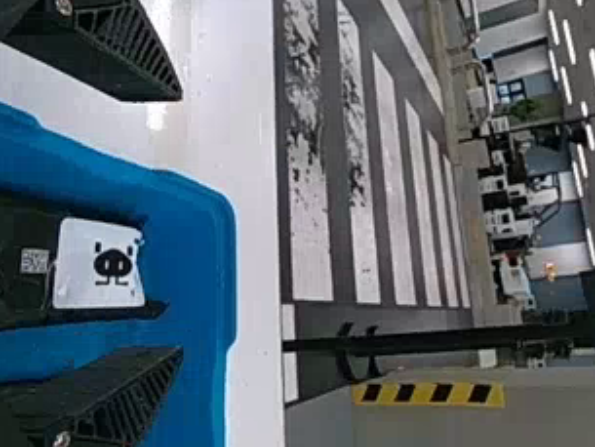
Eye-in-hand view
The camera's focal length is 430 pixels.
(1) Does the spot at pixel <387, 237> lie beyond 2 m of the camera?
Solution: Yes
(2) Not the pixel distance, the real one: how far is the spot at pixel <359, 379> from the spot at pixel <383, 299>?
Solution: About 0.8 m, straight-line.
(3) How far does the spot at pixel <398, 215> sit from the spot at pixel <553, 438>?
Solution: Around 2.1 m, point to point.
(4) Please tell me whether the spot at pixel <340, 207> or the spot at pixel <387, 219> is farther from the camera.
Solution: That would be the spot at pixel <387, 219>.
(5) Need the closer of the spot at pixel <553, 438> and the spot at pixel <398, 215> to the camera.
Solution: The spot at pixel <553, 438> is closer to the camera.
